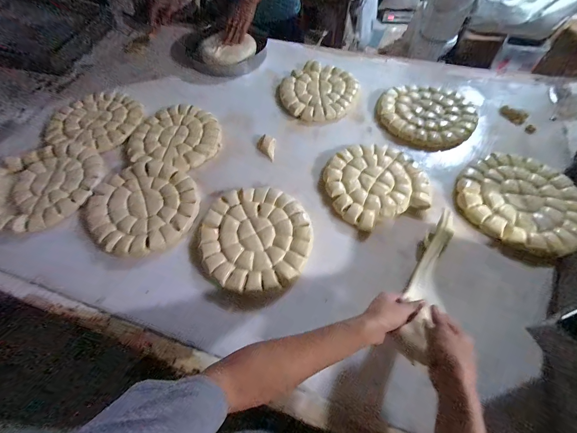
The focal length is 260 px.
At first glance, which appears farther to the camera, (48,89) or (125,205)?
(48,89)

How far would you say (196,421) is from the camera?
27.7cm

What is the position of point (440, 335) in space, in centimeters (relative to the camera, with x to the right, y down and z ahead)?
(22.6, 17.6, 38.6)

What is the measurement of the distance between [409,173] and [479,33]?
2.029 meters

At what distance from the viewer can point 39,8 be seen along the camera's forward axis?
880mm

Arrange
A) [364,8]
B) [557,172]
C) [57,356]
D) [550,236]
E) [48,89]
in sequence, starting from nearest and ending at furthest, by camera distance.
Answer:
[57,356], [550,236], [557,172], [48,89], [364,8]

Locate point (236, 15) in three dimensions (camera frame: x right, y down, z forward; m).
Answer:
(-0.196, -0.758, 0.976)

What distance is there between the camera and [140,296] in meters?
0.603

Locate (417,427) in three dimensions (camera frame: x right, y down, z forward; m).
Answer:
(0.226, 0.370, 0.453)

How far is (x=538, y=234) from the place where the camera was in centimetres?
59.8

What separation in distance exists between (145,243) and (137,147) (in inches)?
12.68

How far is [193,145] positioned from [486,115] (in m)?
0.931

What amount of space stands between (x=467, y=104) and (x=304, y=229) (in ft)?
2.304

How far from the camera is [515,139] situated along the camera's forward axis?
31.13 inches

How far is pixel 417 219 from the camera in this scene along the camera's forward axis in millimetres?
650

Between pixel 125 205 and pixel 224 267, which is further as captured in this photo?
pixel 125 205

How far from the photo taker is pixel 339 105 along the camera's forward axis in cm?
84.7

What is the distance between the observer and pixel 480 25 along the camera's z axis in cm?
187.5

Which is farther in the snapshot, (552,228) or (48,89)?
(48,89)

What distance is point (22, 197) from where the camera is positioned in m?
0.657

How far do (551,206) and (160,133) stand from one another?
42.70 inches

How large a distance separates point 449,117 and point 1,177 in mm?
1306

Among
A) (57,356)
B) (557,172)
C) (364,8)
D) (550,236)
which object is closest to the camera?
(57,356)
